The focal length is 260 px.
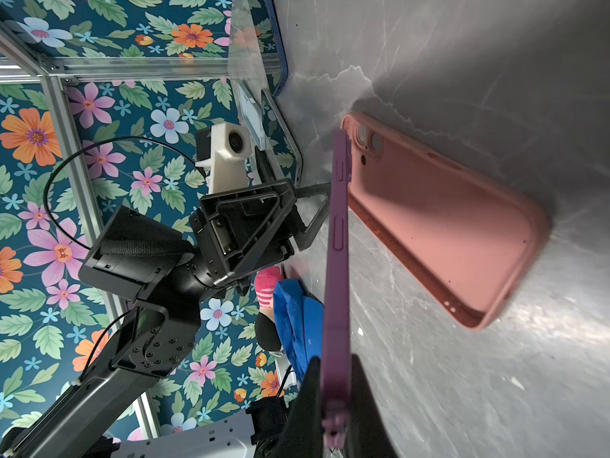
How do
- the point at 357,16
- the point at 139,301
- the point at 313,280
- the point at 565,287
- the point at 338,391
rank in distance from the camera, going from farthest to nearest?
the point at 313,280
the point at 139,301
the point at 357,16
the point at 565,287
the point at 338,391

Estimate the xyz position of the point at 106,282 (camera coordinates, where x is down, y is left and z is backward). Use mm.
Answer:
(42, 166, -237)

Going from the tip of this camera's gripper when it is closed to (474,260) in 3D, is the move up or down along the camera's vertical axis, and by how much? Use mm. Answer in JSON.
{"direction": "up", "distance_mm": 32}

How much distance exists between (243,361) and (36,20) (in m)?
0.85

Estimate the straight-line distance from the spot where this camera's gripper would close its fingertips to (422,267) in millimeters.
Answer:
98

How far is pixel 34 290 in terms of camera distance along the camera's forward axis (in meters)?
0.67

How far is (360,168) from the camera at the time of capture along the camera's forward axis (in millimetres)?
200

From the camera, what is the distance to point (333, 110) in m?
0.23

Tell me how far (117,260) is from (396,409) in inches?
11.28

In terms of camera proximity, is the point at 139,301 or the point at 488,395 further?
the point at 139,301

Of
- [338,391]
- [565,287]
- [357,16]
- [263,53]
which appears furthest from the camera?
[263,53]

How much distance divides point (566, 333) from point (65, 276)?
89.6cm

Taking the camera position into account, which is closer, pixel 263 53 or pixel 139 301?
pixel 139 301

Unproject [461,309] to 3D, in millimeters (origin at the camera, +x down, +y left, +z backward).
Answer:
(43, -89, -138)

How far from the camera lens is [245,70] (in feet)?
1.64

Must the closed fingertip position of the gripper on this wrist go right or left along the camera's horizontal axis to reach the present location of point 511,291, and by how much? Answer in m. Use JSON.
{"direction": "right", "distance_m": 0.088}

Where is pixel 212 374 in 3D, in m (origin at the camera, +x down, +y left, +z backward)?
(0.396, 0.265, -0.791)

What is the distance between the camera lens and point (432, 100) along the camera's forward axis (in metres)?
0.13

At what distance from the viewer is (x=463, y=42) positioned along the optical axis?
0.11m

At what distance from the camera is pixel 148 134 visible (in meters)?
0.72

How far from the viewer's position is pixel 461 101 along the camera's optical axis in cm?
11.5

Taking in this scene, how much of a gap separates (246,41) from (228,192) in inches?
14.24

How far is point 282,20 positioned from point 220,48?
49.0 cm

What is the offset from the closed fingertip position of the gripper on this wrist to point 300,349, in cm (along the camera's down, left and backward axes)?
(13.1, 1.3, -31.9)

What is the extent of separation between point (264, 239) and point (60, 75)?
0.75m

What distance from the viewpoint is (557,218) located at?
0.09m
